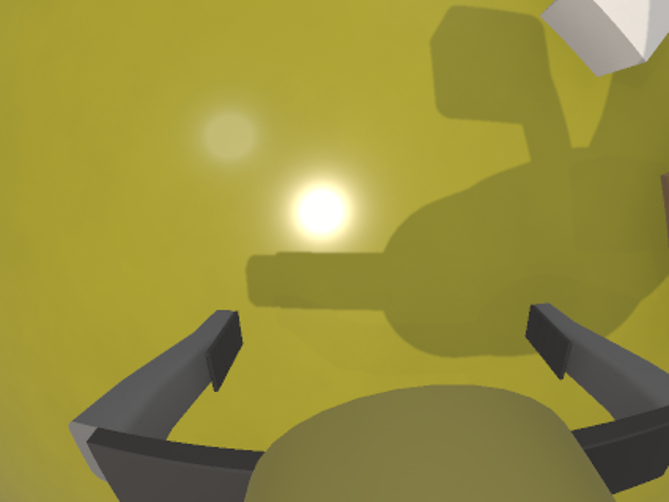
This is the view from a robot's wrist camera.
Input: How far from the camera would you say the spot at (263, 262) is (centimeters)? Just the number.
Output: 15.8
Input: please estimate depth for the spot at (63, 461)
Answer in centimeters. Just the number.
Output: 22.7
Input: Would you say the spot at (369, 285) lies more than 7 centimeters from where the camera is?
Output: yes
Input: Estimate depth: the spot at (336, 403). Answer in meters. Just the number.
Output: 0.171
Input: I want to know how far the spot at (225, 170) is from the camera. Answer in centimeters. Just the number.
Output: 15.0
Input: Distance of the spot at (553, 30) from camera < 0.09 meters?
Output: no
